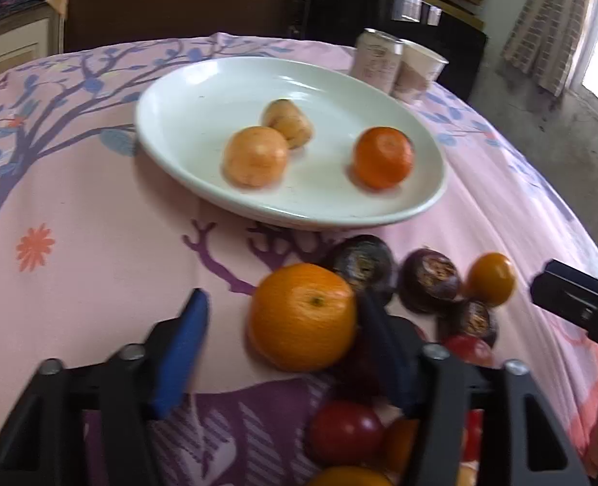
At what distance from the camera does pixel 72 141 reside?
0.18 metres

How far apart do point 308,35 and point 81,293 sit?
1.07 m

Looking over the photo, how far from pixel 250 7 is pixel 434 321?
1089 millimetres

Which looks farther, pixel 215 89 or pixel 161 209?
pixel 215 89

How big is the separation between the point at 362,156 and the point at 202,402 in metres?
0.18

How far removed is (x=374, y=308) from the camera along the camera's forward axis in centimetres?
10.6

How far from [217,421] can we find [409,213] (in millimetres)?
144

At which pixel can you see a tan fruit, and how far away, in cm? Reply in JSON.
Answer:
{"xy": [288, 122], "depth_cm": 19.3}

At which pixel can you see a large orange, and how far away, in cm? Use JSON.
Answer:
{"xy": [304, 318], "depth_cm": 10.7}

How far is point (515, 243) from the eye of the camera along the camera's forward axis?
0.745 ft

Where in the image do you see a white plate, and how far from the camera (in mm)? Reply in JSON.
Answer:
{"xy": [199, 104], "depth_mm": 241}

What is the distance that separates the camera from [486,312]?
14.9cm

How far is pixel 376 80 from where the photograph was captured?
1.118 ft

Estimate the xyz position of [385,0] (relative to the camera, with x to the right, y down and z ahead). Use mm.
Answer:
(343, -893, 803)

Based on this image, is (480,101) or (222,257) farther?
(480,101)

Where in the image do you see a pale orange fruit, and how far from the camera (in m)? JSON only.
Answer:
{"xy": [256, 156], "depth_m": 0.170}

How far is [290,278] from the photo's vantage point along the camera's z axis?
11.5 cm

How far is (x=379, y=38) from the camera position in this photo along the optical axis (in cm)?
30.3

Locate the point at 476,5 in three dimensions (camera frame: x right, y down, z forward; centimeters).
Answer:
(96.5, -120.3, 96.2)

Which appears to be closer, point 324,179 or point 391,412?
point 391,412

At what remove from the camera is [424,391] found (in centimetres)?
6.8
